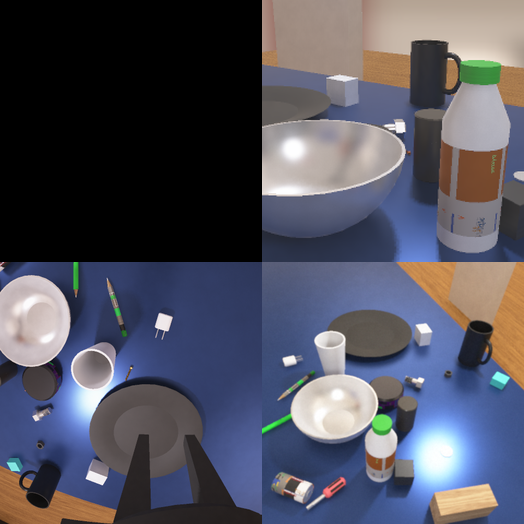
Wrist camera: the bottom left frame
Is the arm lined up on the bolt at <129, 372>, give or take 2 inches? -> Nope
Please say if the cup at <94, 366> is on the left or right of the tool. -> From what I can see, left.
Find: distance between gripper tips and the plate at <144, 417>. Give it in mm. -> 351 millimetres from the fingertips.
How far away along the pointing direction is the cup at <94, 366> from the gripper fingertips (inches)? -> It's 11.0 inches.
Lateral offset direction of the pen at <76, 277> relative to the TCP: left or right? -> The pen at <76, 277>? left.
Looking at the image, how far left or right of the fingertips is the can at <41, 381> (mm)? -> Close to 225 millimetres to the left.
